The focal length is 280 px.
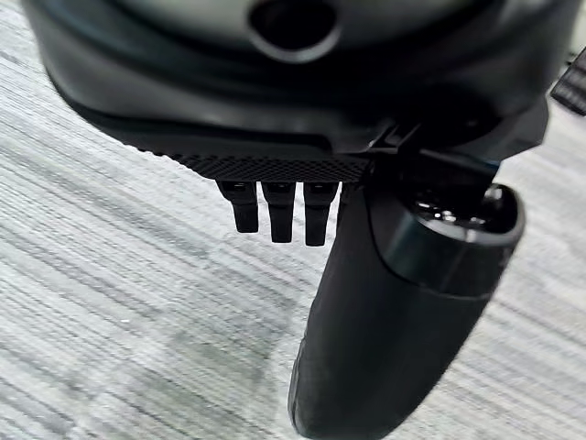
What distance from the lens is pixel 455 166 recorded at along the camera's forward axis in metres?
0.060

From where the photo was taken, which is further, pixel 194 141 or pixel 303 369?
pixel 303 369

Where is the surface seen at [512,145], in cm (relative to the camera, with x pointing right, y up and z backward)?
(4.5, 1.9, -6.1)

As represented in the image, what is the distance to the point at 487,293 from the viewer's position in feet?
0.207

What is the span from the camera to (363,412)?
0.084 m

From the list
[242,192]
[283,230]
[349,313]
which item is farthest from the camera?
[283,230]

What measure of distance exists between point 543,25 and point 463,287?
48mm

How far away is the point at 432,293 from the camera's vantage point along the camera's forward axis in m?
0.062

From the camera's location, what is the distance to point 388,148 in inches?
2.43

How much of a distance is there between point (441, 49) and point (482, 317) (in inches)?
12.93

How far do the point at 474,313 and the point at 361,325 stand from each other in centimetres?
2.7

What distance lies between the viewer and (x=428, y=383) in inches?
3.05

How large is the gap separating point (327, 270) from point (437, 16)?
62mm

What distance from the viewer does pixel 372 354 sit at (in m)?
0.074

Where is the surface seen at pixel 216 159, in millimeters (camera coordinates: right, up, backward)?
(-23, 18, -72)

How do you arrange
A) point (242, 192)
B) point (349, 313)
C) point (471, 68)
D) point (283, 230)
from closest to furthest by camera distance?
point (471, 68) < point (349, 313) < point (242, 192) < point (283, 230)

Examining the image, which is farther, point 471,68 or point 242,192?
point 242,192

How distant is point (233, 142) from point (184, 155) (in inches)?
0.63

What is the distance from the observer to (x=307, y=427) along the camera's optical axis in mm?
99

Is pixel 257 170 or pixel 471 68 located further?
pixel 257 170

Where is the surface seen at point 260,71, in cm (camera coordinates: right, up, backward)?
(-0.7, 2.6, -4.6)

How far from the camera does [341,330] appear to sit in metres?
0.076
